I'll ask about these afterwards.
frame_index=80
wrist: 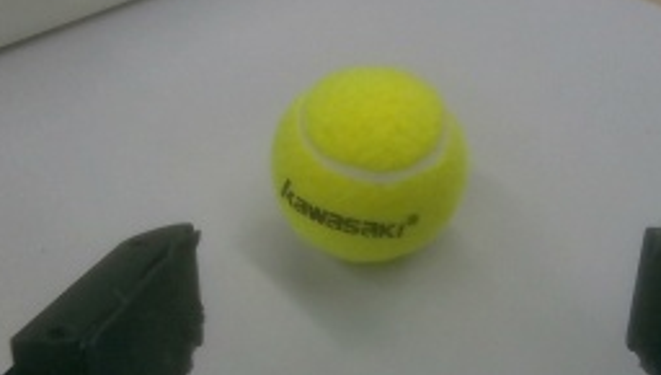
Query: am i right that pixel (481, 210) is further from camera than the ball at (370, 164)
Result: Yes
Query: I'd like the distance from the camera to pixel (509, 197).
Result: Approximately 23.0 cm
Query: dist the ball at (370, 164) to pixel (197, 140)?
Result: Approximately 11.9 cm
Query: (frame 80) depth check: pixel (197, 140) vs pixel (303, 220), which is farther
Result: Pixel (197, 140)
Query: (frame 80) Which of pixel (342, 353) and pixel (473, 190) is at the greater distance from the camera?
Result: Pixel (473, 190)
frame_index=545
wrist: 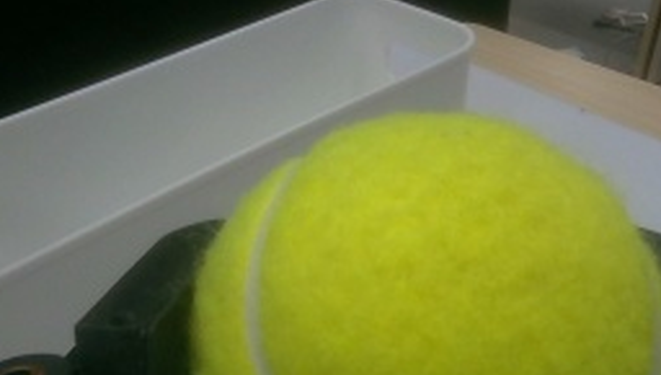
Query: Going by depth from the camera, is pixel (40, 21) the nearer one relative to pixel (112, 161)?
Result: No
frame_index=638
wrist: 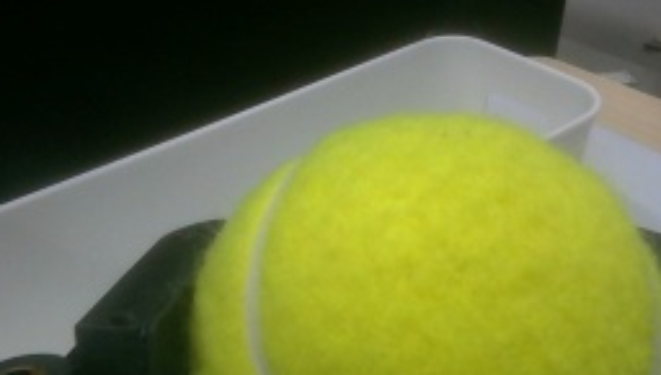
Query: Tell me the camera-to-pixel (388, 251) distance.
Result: Approximately 5.0 cm
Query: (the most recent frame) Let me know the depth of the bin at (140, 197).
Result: Approximately 22.6 cm
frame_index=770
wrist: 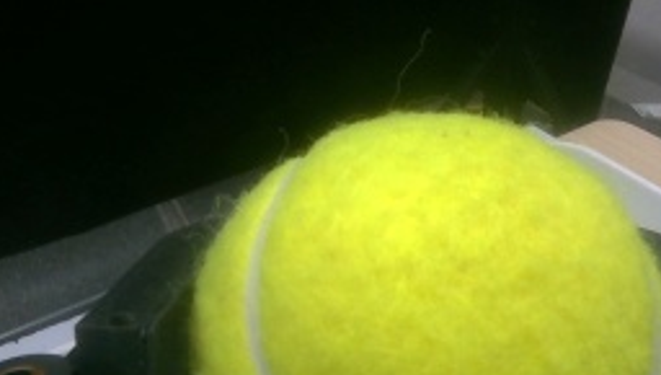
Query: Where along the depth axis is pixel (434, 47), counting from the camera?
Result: Approximately 128.7 cm
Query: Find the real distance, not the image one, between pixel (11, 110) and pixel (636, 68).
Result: Approximately 187.9 cm
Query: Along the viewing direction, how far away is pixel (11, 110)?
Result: Approximately 95.9 cm
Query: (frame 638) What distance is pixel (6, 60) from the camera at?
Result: Approximately 94.8 cm
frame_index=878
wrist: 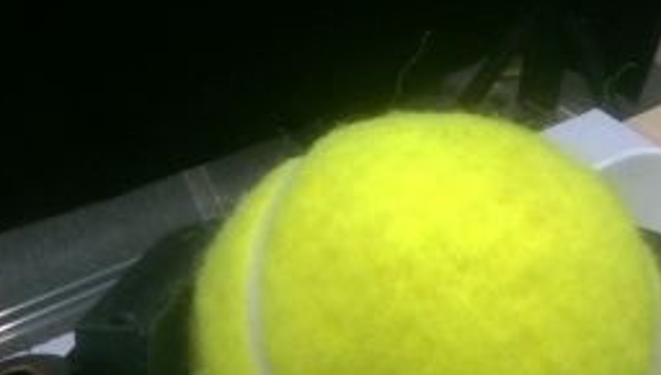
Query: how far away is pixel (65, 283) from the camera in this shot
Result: Approximately 115.6 cm
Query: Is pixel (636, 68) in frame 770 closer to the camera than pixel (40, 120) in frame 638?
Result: No
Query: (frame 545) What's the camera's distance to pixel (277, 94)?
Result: Approximately 30.4 cm
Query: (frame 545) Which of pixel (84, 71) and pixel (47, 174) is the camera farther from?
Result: Pixel (84, 71)
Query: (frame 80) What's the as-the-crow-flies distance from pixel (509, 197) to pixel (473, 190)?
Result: Approximately 1.5 cm
